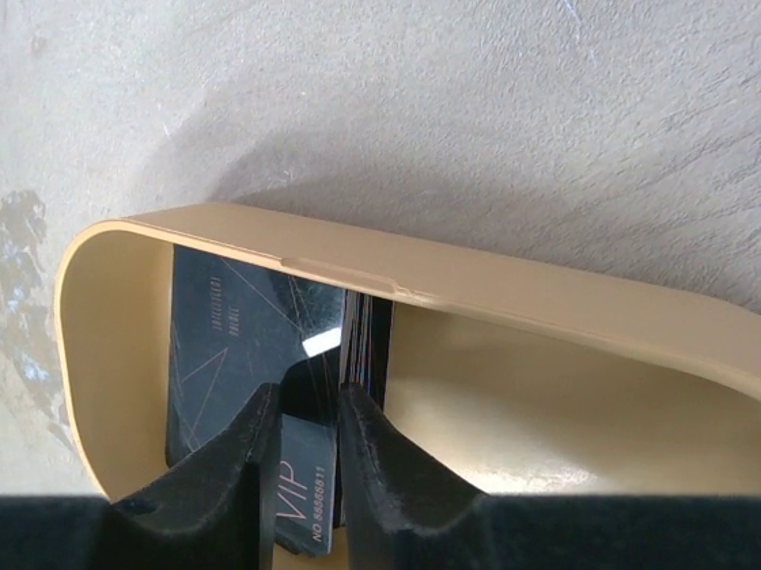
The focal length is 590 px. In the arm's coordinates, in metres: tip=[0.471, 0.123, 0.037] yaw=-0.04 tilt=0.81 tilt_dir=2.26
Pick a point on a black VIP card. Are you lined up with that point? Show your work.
Black VIP card: at (256, 318)
Spot straight below the gripper: (310, 394)
Gap right in the picture ≈ -0.013 m
Gap up in the picture ≈ 0.020 m
Picture right, in the arm's axes = (cos(yaw), sin(yaw)) = (cos(-0.04), sin(-0.04)) = (0.999, -0.040)
Picture up, in the arm's axes = (-sin(yaw), cos(yaw)) = (0.040, 0.999)
Move = gap right · picture right + gap up · picture up = -0.013 · (0.999, -0.040) + 0.020 · (0.040, 0.999) = (-0.012, 0.021) m
Target = tip + move = (0.471, 0.123) + (-0.012, 0.021) = (0.459, 0.144) m
Distance to move = √((-0.012)² + 0.021²) = 0.024 m
Lined up (within 0.02 m)? 0.024 ≥ 0.02, so no
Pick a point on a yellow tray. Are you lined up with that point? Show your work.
Yellow tray: at (583, 384)
Spot straight below the gripper: (310, 394)
Gap right in the picture ≈ 0.060 m
Gap up in the picture ≈ 0.009 m
Picture right, in the arm's axes = (cos(yaw), sin(yaw)) = (cos(-0.04), sin(-0.04)) = (0.999, -0.040)
Picture up, in the arm's axes = (-sin(yaw), cos(yaw)) = (0.040, 0.999)
Move = gap right · picture right + gap up · picture up = 0.060 · (0.999, -0.040) + 0.009 · (0.040, 0.999) = (0.060, 0.007) m
Target = tip + move = (0.471, 0.123) + (0.060, 0.007) = (0.531, 0.130) m
Distance to move = √(0.060² + 0.007²) = 0.060 m
Lined up (within 0.02 m)? 0.060 ≥ 0.02, so no
